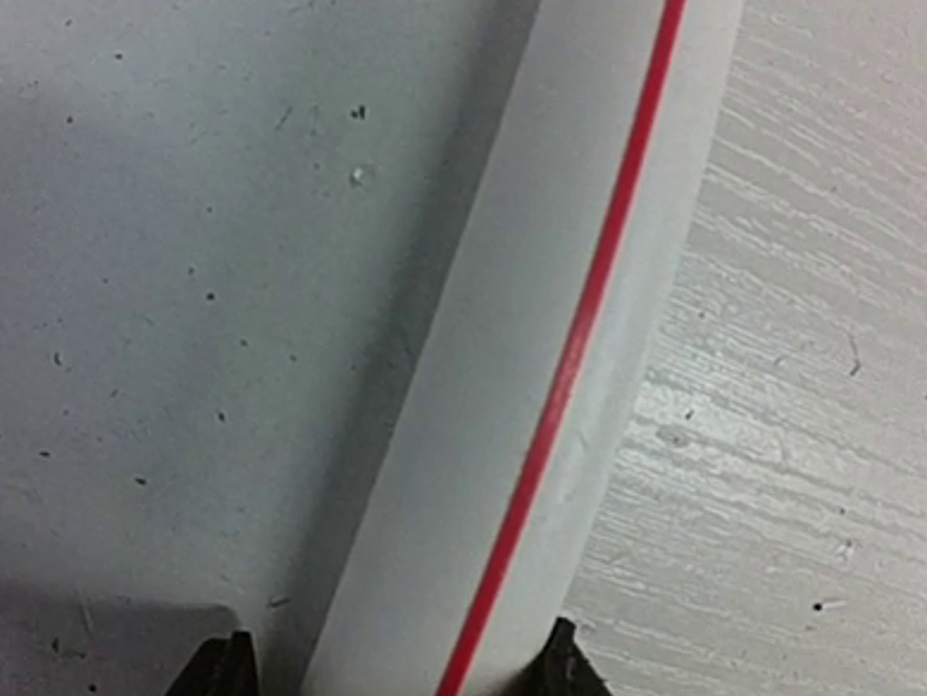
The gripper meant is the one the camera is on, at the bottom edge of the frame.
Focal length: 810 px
Q1. Tell me which way, left or right, the TCP should go for the red-striped white pipe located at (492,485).
A1. Right

